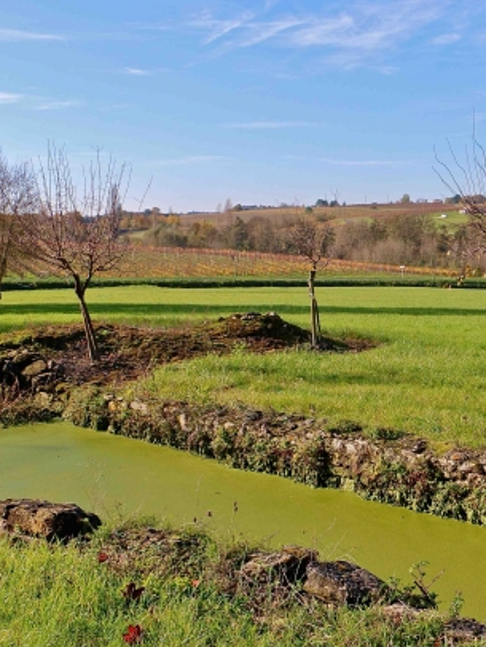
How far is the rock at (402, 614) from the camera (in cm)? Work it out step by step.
Endpoints: (383, 616), (421, 610)
Real size: about 23.3 cm
Size in pixels = sqrt((421 - 383)^2 + (616 - 610)^2) = 38 px
Focal length: about 760 px
Depth = focal length * real size / size in pixels = 760 * 23.3 / 38 = 466.0 cm
